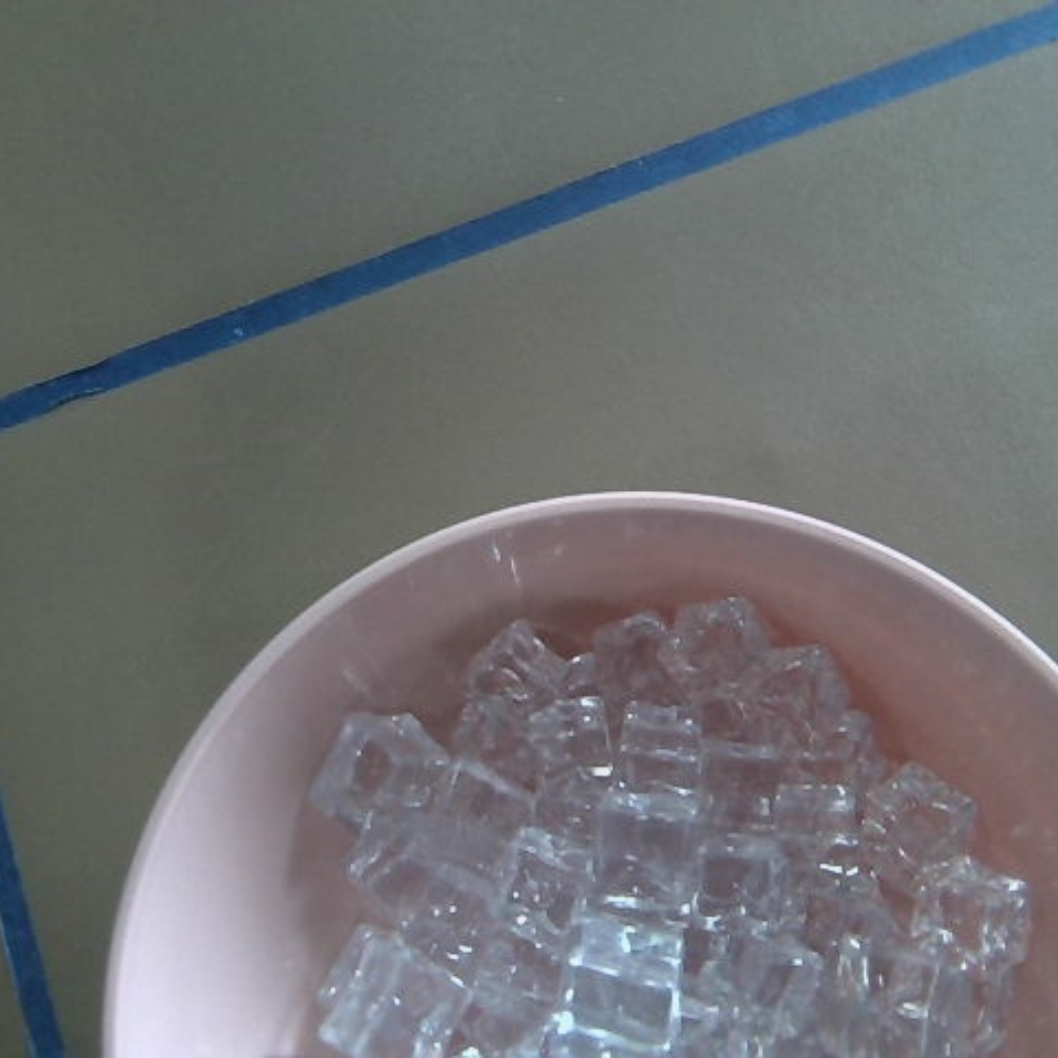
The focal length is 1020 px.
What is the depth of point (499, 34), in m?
0.305
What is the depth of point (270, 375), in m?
0.305
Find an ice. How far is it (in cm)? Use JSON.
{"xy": [384, 765], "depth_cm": 24.6}
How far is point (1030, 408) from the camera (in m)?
0.279
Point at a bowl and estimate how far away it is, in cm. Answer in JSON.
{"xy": [236, 915], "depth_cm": 22.6}
